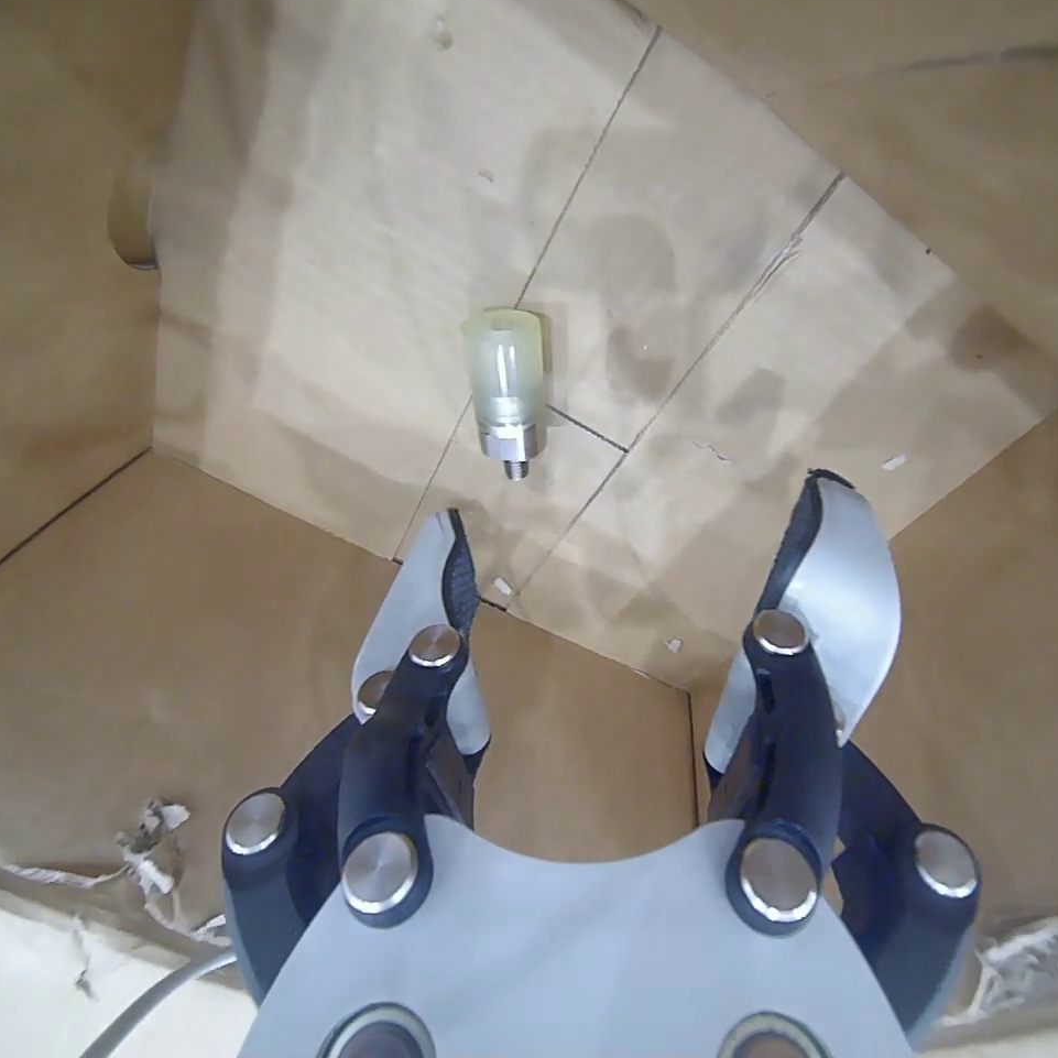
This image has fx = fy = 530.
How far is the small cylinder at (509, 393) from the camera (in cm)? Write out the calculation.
Physical size ≈ 2.4 cm
Opposite edges: (473, 397), (544, 390)
Size in the image = √((544 − 473)² + (397 − 390)²) = 71 px
Depth = focal length × physical size ÷ size in the image = 530 × 2.4 ÷ 71 = 17.9 cm
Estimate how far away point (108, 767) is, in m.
0.15
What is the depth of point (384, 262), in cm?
17.1
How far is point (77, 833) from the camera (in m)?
0.14
